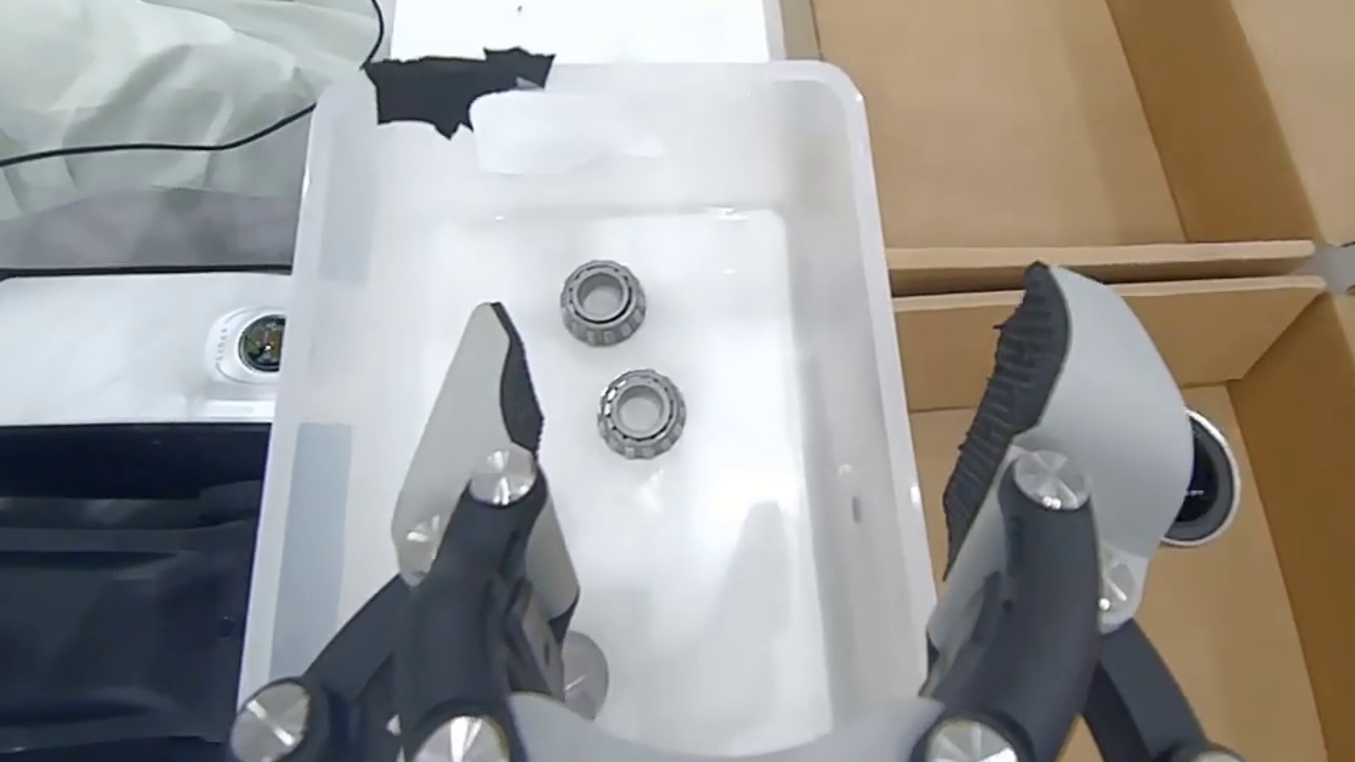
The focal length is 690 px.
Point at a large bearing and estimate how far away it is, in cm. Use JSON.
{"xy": [640, 406], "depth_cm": 30.2}
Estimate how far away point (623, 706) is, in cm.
26.6
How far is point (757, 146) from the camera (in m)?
0.296
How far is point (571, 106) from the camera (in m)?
0.261
